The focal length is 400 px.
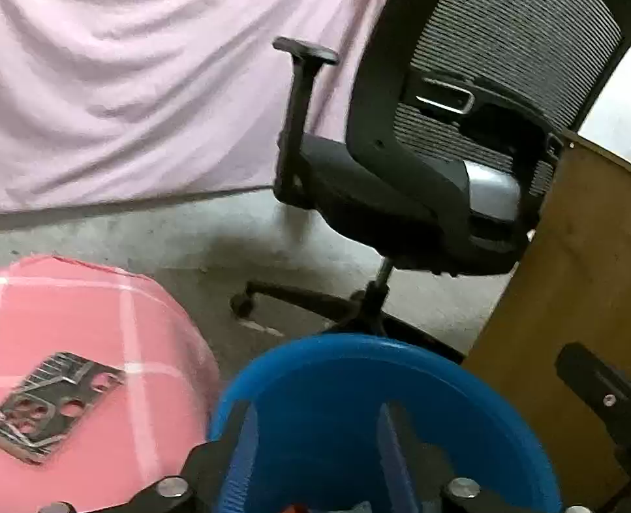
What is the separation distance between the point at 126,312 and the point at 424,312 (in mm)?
1146

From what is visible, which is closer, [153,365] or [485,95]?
[153,365]

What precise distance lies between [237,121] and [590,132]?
1.760 meters

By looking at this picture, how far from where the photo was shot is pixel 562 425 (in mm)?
490

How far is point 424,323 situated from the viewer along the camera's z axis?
123.1 centimetres

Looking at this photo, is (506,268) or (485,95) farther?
(506,268)

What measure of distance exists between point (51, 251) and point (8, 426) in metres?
1.000

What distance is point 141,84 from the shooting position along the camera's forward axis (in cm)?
82.9

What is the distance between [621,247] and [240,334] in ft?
2.779

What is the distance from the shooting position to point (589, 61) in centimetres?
47.5

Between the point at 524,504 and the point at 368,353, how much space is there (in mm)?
187

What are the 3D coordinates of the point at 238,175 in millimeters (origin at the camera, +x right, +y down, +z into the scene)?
(-206, -222, 1058)

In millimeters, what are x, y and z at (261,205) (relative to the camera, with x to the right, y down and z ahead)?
(-156, -149, 1155)

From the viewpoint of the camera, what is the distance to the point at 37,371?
0.175 m

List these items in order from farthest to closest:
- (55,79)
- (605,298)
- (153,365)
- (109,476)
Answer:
(55,79) > (605,298) > (153,365) > (109,476)

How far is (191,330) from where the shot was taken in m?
0.347

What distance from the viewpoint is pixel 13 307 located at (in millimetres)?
218

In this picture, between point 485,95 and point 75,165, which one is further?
point 75,165

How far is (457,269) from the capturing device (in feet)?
1.805

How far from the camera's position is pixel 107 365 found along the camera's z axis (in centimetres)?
20.2

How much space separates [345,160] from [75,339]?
0.502 meters

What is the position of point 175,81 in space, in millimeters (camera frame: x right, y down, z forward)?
(-330, -429, 861)

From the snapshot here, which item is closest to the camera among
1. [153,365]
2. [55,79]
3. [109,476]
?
[109,476]
